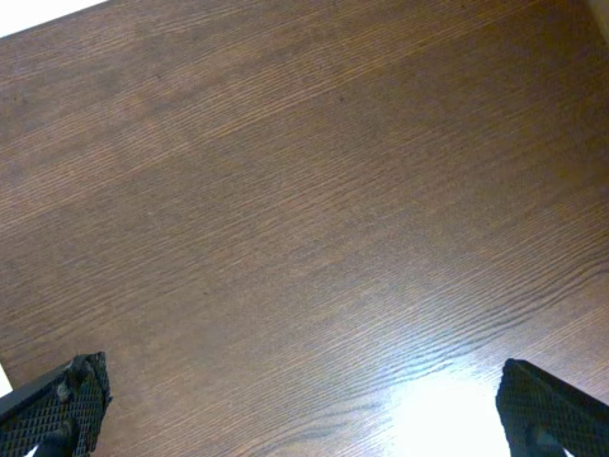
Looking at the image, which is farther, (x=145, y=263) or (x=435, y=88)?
(x=435, y=88)

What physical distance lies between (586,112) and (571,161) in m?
0.055

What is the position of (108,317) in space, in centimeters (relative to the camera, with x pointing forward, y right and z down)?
(33.9, -16.3, 7.4)

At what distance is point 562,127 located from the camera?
0.404 meters

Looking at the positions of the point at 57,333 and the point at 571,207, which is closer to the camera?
the point at 57,333

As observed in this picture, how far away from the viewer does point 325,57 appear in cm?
38.1

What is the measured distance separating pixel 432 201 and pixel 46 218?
0.337 m

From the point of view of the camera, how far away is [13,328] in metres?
0.330

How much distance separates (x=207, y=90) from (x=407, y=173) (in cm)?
19.6

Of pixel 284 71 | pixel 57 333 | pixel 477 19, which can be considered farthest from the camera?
pixel 477 19

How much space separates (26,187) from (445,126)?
1.234ft

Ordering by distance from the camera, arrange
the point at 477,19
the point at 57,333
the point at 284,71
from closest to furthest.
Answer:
the point at 57,333, the point at 284,71, the point at 477,19

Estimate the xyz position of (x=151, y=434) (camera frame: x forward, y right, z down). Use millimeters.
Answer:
(336, -126, 170)

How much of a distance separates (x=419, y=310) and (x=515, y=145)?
0.185 meters

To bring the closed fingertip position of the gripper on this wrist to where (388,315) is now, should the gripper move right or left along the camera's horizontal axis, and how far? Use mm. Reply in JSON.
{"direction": "right", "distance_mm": 76}

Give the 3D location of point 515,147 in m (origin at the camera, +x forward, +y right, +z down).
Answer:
(0.396, 0.203, -0.078)

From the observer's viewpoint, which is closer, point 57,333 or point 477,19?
point 57,333

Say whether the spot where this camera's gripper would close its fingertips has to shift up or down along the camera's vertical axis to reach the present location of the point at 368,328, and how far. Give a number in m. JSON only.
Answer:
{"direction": "down", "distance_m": 0.054}

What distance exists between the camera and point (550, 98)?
405 mm

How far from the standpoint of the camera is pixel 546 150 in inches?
15.76

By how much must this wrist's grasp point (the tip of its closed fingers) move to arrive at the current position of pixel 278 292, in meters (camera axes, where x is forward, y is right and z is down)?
(0.263, -0.021, 0.021)

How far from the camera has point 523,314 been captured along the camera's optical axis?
15.10 inches

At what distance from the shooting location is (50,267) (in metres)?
0.337

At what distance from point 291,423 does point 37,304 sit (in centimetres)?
23.3

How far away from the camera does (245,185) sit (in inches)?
14.26

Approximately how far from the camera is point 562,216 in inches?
15.62

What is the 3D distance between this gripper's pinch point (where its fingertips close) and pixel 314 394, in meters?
0.282
